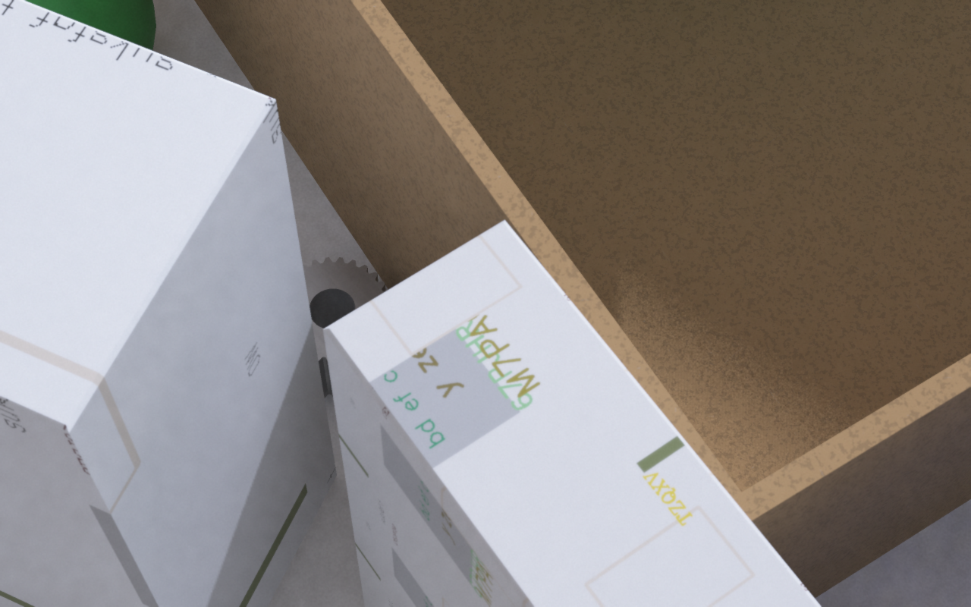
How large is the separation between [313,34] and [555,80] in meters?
0.11

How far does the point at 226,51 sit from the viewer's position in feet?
1.64

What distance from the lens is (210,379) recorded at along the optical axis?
0.31 metres

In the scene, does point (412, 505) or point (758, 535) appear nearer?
point (758, 535)

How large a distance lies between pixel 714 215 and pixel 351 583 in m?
0.15

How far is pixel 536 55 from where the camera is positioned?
496 mm

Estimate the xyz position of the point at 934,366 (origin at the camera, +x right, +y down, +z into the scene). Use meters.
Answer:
(0.123, 0.017, 0.450)

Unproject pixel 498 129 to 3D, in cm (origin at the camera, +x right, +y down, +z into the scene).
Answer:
(0.4, -5.1, 48.4)

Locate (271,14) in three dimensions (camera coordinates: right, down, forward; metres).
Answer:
(-0.056, -0.075, 0.428)

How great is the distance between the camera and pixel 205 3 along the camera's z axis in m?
0.49

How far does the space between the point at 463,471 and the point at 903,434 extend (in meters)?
0.10

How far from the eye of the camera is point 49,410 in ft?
0.83

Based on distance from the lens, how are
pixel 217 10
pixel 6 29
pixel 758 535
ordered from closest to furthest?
pixel 758 535
pixel 6 29
pixel 217 10

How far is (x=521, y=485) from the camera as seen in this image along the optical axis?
0.856ft

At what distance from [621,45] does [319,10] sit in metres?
0.14

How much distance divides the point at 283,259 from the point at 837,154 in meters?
0.22

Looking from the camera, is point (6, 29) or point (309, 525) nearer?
point (6, 29)

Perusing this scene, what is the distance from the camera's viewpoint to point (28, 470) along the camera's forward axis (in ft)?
0.93

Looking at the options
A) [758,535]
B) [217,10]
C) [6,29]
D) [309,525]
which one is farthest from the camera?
[217,10]

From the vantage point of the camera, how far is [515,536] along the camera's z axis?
0.844 ft

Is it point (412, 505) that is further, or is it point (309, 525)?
point (309, 525)

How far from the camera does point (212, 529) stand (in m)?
0.34

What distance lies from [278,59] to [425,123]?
0.350 feet
